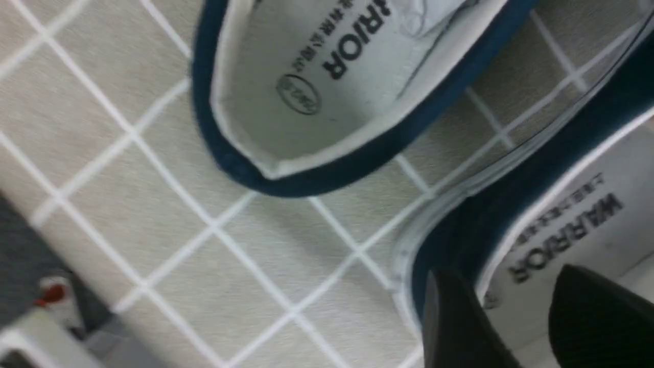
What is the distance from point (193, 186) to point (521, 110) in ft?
0.466

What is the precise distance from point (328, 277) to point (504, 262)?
72mm

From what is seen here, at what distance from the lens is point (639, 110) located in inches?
5.26

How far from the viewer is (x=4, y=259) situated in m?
0.198

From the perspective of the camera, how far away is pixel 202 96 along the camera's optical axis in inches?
4.46

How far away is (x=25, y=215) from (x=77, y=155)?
0.034m

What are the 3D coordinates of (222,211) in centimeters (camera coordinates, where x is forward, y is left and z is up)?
(19.6, 4.6, -0.9)

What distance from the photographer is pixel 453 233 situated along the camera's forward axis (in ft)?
0.549

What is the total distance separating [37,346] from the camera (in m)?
0.210

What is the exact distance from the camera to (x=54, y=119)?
0.620 feet

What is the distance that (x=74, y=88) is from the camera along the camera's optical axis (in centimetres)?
18.8

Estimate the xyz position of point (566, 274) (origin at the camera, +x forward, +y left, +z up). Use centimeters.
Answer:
(11.2, -5.7, -2.1)

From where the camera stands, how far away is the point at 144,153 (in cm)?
19.3

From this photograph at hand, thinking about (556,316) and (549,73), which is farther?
(549,73)

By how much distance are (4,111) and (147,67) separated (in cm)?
6.1

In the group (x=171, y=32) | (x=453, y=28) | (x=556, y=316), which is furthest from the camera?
(x=171, y=32)

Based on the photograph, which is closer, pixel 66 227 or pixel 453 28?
pixel 453 28

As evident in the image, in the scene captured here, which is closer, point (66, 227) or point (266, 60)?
point (266, 60)

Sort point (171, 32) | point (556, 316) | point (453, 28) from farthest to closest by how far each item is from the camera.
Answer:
1. point (171, 32)
2. point (453, 28)
3. point (556, 316)

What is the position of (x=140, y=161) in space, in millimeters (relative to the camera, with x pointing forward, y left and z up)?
(193, 79, 12)

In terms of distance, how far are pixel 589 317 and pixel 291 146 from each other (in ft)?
0.344

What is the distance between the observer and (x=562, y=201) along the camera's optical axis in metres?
0.179
